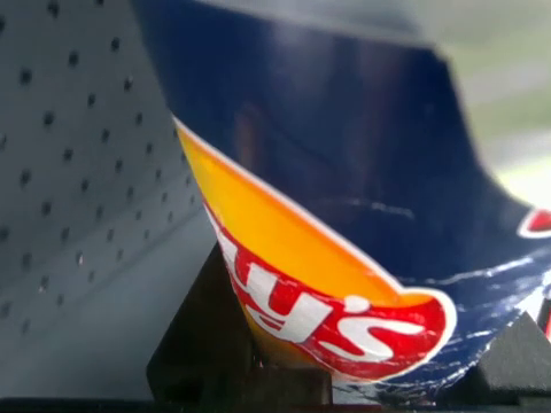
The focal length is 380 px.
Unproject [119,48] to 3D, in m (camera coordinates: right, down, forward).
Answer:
(-0.087, -0.089, 0.220)

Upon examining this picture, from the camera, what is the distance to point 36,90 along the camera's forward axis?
19.7cm

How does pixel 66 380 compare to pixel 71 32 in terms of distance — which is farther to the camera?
pixel 66 380

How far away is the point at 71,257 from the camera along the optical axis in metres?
0.26

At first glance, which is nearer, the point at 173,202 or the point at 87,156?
the point at 87,156

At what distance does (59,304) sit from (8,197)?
0.09m

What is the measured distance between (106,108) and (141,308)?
0.14 m

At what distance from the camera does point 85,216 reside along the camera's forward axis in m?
0.26

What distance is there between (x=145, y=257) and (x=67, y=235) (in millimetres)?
71

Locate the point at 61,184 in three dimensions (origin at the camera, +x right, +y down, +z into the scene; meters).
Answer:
(-0.125, -0.013, 0.232)

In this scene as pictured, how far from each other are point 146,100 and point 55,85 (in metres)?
0.06

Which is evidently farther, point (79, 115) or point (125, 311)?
point (125, 311)

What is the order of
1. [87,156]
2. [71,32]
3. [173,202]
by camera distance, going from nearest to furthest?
[71,32]
[87,156]
[173,202]

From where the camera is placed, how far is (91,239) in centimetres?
26.8

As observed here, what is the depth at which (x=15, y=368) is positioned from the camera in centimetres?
25.5

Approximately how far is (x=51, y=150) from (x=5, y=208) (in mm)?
38

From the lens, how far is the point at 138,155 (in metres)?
0.27

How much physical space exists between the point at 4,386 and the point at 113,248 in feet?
0.34

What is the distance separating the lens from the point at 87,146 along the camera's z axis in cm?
23.5

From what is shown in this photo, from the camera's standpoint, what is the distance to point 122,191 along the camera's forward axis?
0.27 meters

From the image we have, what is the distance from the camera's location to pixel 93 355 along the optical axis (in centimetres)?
26.2

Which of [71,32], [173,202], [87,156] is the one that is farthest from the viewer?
[173,202]

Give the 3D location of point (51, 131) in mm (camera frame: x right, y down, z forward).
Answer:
(-120, -40, 213)
